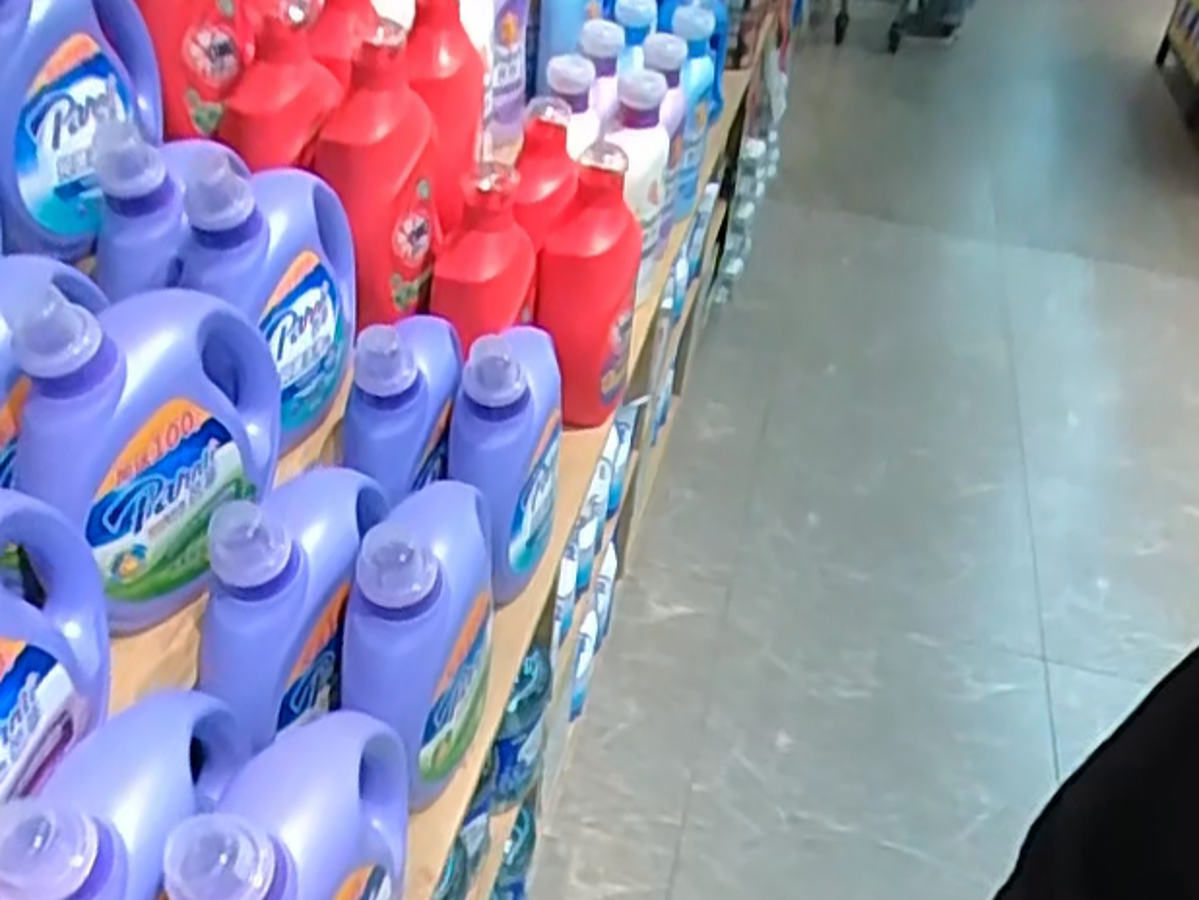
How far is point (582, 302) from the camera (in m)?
1.266
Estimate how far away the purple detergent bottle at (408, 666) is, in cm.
88.0
